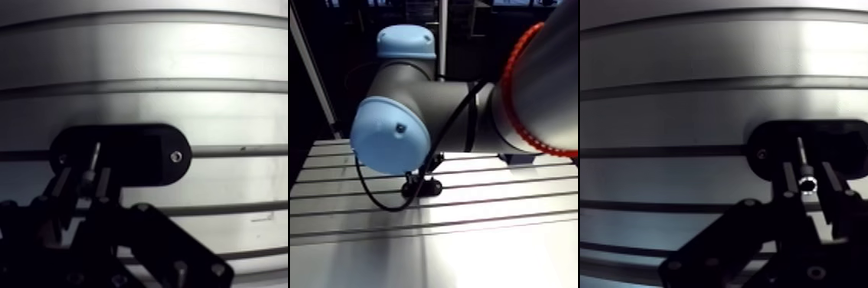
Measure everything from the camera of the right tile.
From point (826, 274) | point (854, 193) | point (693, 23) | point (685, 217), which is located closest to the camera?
point (826, 274)

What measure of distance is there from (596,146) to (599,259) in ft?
0.415

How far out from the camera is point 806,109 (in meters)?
0.207

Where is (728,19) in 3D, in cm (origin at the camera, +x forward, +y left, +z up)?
(19.7, -0.2, 8.9)

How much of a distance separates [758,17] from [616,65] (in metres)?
0.113

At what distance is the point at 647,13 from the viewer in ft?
0.651

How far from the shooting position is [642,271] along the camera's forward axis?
10.46 inches

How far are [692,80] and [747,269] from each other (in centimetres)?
17.2

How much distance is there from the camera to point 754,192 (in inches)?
9.04

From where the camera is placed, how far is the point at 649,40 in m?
0.205

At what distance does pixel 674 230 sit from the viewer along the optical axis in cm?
24.9

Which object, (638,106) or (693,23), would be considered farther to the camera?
(638,106)

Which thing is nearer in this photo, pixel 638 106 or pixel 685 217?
pixel 638 106

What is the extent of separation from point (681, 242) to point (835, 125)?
165mm

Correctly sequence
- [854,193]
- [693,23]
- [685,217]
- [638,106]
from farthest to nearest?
[685,217]
[638,106]
[693,23]
[854,193]

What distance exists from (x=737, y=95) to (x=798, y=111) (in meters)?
0.045

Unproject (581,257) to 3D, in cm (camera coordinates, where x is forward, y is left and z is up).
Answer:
(27.6, 15.8, -12.2)

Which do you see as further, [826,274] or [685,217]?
[685,217]

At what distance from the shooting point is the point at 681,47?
0.204 metres

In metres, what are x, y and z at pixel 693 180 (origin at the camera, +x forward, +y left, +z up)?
(0.233, 0.024, -0.029)

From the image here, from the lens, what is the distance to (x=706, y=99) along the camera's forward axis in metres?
0.213

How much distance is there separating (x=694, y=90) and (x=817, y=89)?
8.9cm

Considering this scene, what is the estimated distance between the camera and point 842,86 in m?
0.202
